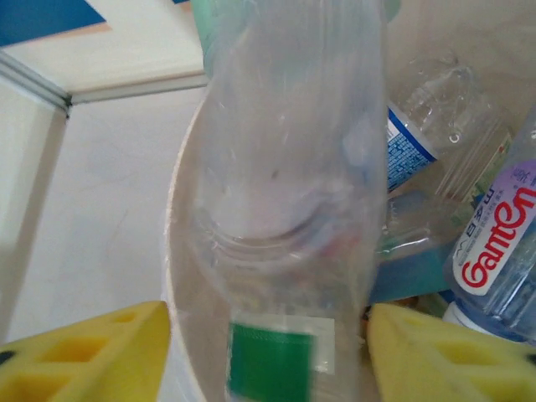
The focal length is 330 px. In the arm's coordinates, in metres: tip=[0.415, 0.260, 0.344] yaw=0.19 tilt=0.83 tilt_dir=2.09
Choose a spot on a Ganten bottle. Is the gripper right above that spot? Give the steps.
Ganten bottle: pixel (494, 252)
Going straight down, the gripper lands at: (360, 310)
Gap right in the image ≈ 0.076 m
Gap up in the image ≈ 0.024 m
Image right, in the arm's axes = (cos(yaw), sin(yaw)) = (cos(0.19), sin(0.19)) = (0.982, 0.189)
Image up, in the arm's axes = (-sin(yaw), cos(yaw)) = (-0.189, 0.982)
Move = gap right × image right + gap up × image up = 0.076 × (0.982, 0.189) + 0.024 × (-0.189, 0.982) = (0.070, 0.038) m
New position = tip + move = (0.415, 0.260) + (0.070, 0.038) = (0.485, 0.298) m
Distance to move = √(0.070² + 0.038²) = 0.080 m
Lined up (within 0.02 m)? 0.080 ≥ 0.02, so no
